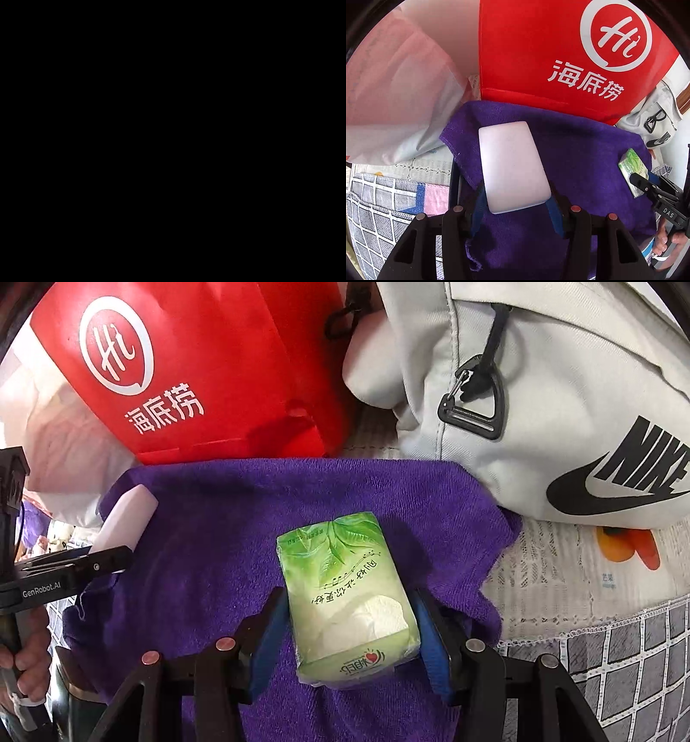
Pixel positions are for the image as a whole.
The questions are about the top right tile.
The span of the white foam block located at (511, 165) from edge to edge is five centimetres.
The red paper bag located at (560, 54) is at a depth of eight centimetres.
